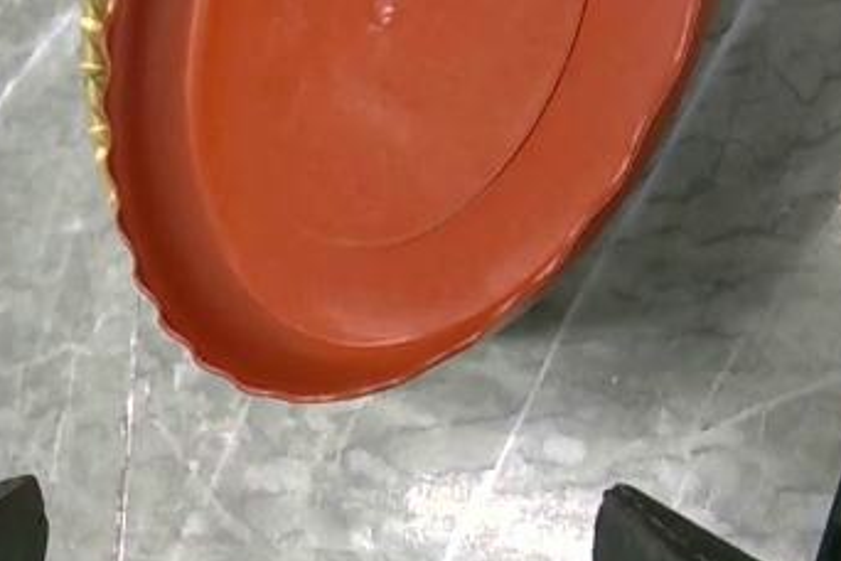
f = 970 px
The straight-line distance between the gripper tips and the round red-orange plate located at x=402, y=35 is 11.3 cm.
